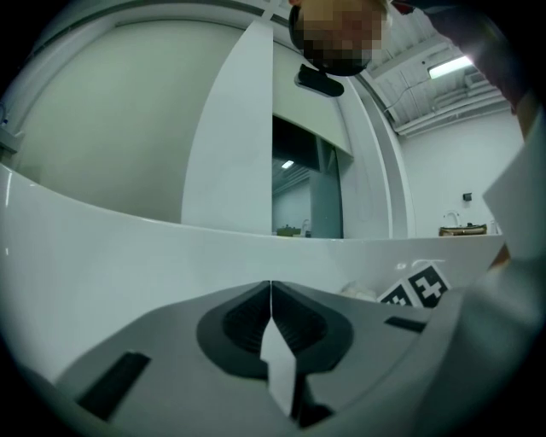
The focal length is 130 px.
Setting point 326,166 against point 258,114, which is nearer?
point 258,114

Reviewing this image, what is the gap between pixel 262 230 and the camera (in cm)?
31.3

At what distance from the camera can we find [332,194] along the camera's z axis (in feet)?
3.568

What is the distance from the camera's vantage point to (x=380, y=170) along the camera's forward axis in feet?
2.365

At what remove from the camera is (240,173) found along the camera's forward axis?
0.991ft

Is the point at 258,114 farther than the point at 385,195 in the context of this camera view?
No

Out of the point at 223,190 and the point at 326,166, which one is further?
the point at 326,166

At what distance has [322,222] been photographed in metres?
1.175

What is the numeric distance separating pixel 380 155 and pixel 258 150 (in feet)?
3.128

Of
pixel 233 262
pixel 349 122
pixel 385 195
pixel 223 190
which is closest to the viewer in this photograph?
pixel 233 262

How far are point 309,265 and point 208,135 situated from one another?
1.335 feet

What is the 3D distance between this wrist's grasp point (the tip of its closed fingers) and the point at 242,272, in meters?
0.145

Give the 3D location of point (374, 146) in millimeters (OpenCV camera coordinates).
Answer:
(755, -534, 730)

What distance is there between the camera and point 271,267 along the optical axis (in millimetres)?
254

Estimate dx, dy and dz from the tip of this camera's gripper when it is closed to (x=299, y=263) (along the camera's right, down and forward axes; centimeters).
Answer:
(5.4, 4.9, 17.1)

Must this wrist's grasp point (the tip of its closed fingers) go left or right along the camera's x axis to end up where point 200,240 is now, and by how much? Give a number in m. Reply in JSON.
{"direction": "left", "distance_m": 0.132}

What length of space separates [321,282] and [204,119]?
0.520 meters

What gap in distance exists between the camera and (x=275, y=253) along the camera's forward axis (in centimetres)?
26.1

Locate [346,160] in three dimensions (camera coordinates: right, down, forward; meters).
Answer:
(0.622, -0.484, 0.943)

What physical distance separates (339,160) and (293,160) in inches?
16.14

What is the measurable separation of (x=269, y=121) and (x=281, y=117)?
1.008 feet

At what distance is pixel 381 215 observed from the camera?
2.377 feet

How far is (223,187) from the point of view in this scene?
0.281 metres

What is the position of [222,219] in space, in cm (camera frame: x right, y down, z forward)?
(-11.1, 0.3, 27.3)

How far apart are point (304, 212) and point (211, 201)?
4106mm

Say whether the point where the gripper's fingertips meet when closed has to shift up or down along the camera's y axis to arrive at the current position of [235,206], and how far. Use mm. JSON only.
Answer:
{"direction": "up", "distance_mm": 80}

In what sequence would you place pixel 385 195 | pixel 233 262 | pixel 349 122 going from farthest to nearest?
pixel 349 122, pixel 385 195, pixel 233 262
